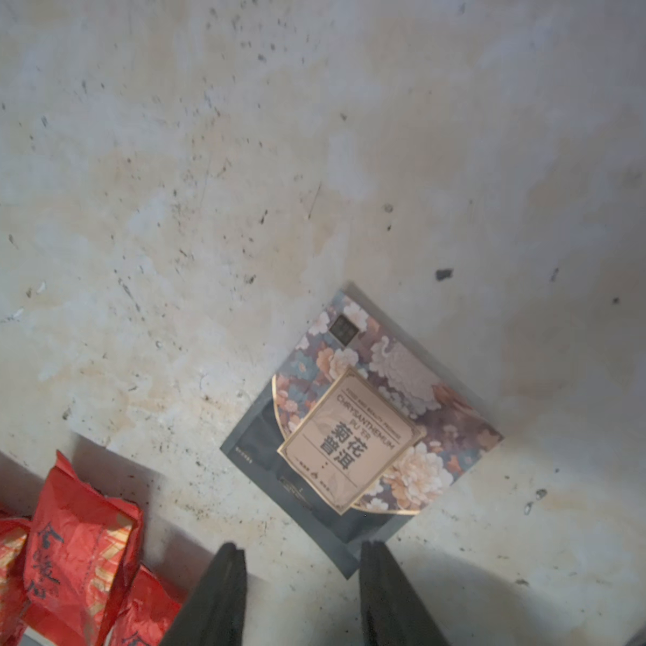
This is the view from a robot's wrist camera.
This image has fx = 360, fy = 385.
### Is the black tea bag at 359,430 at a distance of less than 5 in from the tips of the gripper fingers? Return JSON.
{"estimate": true}

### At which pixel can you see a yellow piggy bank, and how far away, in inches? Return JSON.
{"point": null, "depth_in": null}

